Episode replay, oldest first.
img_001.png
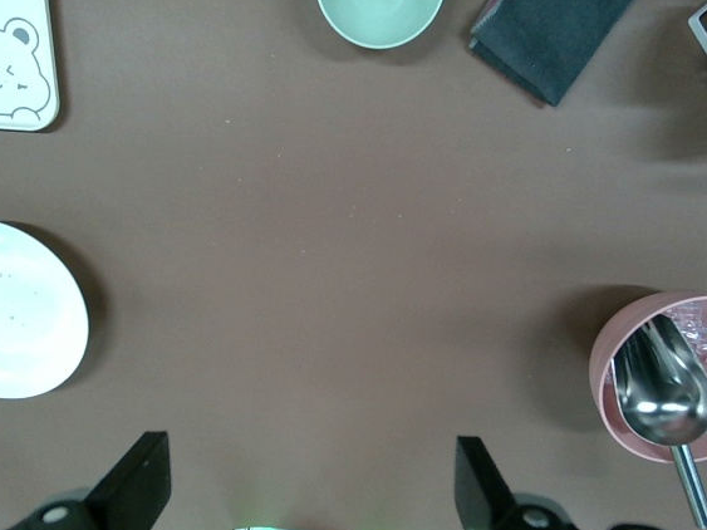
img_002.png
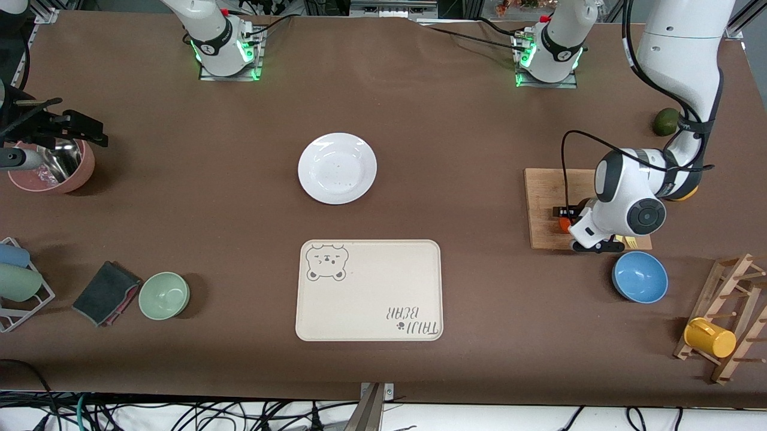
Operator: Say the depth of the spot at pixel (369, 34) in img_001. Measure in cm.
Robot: 48.8 centimeters
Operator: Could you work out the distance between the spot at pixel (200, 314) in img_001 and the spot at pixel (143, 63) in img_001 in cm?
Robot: 28.8 centimeters
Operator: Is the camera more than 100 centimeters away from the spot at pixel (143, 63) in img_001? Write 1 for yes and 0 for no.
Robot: 0
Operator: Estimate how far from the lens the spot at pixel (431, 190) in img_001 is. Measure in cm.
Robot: 54.8 centimeters
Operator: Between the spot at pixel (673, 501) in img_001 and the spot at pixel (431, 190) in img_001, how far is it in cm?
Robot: 55.5 centimeters
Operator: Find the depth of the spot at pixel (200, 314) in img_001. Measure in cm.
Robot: 59.2 centimeters
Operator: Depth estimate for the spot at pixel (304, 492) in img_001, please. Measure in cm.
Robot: 66.8 centimeters
